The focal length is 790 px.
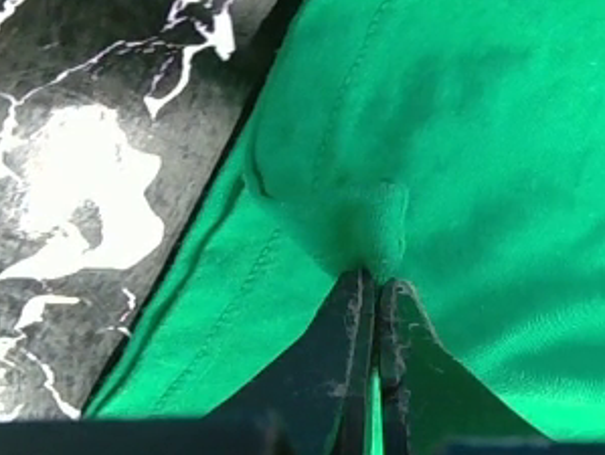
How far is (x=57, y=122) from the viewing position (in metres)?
0.157

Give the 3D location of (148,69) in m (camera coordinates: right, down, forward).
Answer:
(-0.030, -0.031, 0.157)

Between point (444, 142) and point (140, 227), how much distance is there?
74 millimetres

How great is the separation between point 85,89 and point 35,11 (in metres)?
0.018

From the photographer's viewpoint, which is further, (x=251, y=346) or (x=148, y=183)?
(x=251, y=346)

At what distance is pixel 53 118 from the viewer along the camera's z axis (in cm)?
15.7

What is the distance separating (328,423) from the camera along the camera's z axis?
0.263ft

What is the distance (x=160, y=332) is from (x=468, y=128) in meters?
0.089

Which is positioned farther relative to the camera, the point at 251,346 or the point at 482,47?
the point at 251,346

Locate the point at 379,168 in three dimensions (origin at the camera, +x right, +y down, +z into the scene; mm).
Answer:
(19, -14, 187)

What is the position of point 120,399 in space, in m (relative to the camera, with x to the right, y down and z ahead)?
(-0.044, 0.042, 0.201)

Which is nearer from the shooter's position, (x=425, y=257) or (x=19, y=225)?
(x=19, y=225)

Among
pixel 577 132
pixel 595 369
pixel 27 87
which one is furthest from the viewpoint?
pixel 595 369

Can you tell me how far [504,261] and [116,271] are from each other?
10.6cm

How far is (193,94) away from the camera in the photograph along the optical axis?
16.3 centimetres

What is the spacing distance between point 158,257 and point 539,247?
107mm

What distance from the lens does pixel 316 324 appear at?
0.116m

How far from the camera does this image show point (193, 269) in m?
0.187

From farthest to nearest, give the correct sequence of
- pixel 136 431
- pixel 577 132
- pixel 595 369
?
pixel 595 369, pixel 577 132, pixel 136 431

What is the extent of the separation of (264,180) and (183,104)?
26mm

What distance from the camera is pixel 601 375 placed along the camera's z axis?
10.44 inches

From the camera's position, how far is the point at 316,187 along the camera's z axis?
0.601 feet

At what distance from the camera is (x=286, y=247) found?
19.2 cm
